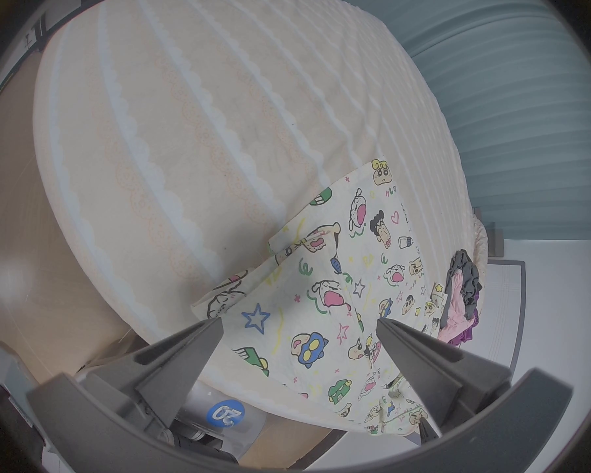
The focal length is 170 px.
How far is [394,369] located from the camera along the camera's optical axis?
27.9 centimetres

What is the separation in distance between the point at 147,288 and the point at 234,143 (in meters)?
0.150

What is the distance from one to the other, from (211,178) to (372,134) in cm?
26.8

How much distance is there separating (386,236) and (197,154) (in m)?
0.273

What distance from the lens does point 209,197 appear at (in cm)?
13.5

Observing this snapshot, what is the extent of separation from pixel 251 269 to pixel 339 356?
16.2 cm

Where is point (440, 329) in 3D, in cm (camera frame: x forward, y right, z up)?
(43.5, 51.1, -32.6)

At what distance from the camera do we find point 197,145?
0.129 m

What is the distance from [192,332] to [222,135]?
0.161m

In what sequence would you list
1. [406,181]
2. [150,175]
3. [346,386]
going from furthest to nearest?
[406,181] → [346,386] → [150,175]

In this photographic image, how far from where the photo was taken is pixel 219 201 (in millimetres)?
139

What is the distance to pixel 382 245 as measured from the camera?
0.818 feet

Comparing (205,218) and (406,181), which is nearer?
(205,218)

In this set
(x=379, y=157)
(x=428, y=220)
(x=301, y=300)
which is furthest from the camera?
(x=428, y=220)

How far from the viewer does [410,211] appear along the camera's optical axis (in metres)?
0.306

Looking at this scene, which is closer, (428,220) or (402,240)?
(402,240)

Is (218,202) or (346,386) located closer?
(218,202)

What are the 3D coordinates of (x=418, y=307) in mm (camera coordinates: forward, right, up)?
(315, 277, -159)

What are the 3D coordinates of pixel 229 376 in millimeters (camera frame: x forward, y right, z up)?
(137, -68, -143)

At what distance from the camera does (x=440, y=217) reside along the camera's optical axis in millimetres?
417

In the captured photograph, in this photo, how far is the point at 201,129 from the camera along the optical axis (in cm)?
13.1

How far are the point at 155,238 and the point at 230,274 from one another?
6.9 centimetres

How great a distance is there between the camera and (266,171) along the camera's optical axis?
6.38 inches
